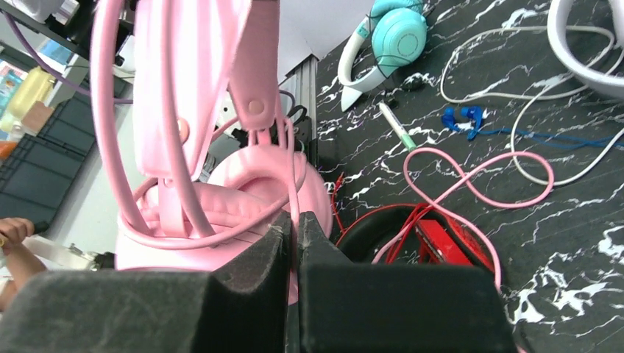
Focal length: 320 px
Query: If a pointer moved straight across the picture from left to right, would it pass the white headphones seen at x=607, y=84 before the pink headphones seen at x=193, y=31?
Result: No.
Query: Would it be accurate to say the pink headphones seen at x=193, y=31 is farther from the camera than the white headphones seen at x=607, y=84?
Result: No.
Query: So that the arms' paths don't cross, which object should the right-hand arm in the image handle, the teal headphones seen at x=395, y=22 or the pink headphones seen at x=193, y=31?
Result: The teal headphones.
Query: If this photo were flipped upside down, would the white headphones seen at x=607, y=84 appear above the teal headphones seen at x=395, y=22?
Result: Yes.
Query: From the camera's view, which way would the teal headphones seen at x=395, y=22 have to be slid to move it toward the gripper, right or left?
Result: Left.
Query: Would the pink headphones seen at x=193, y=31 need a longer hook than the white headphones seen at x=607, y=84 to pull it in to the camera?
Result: No.
